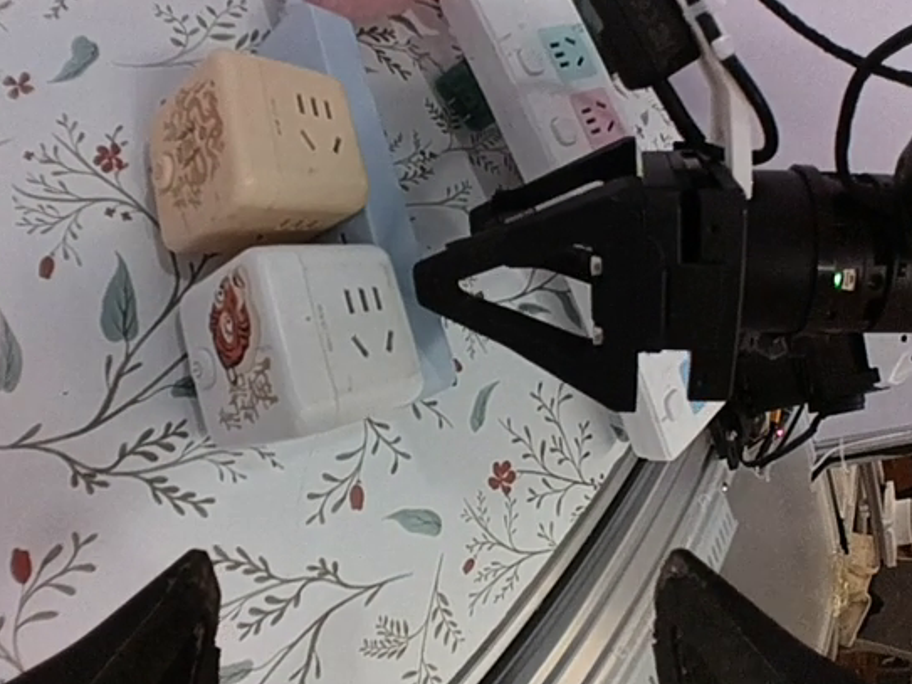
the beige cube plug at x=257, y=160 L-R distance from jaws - left: 5 cm
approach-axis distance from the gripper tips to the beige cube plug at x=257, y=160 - 10 cm
